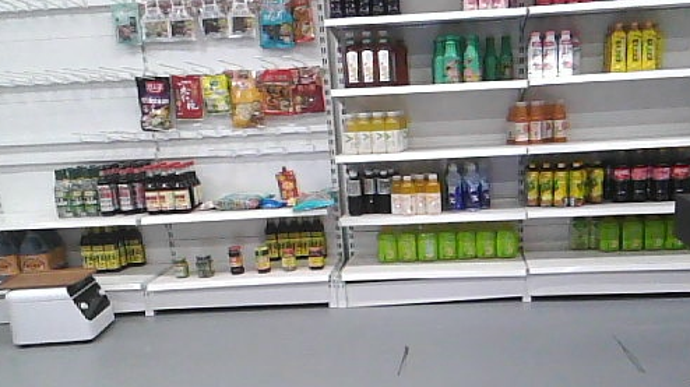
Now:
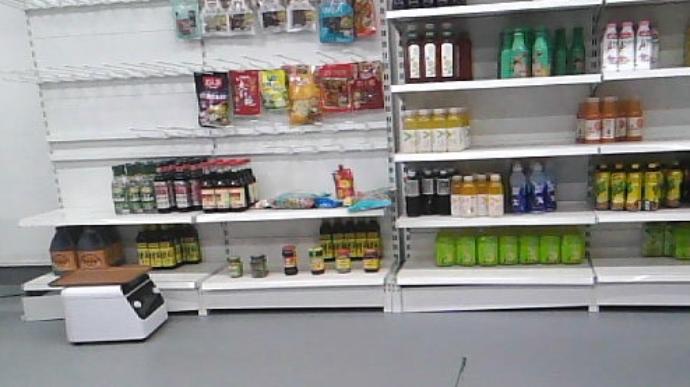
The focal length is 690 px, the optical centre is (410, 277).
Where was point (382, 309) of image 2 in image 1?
[327, 305]
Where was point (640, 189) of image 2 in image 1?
[566, 186]
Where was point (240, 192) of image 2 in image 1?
[185, 194]
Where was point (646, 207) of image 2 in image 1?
[571, 203]
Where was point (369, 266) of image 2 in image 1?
[314, 264]
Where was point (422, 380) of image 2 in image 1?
[368, 370]
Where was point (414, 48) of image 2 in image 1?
[352, 54]
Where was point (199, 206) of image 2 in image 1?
[143, 208]
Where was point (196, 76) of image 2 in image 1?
[137, 81]
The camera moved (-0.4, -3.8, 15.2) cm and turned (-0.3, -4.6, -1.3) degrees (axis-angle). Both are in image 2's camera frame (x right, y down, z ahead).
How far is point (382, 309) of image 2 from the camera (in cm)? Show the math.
In image 1: (327, 305)
Lens distortion: small
Corrected for the turn = (327, 305) rotated by (0.3, 4.6, 1.3) degrees = (382, 300)
Shift in y = 300 - 309 = -9 px, too small to triangulate
Depth ≈ 322.2 cm
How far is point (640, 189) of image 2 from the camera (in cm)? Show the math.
In image 1: (566, 186)
Lens distortion: small
Corrected for the turn = (566, 186) rotated by (0.3, 4.6, 1.3) degrees = (628, 185)
Shift in x = 628 - 640 = -12 px
Pixels from centre = 628 - 410 = 218 px
Depth = (focal length × move right - pixels from centre × move ahead) / shift = (690 × (-0.4) - 218 × 15.2) / (-12) = (-276 - 3313.6) / (-12) = -3589.6 / (-12) = 299.1 cm
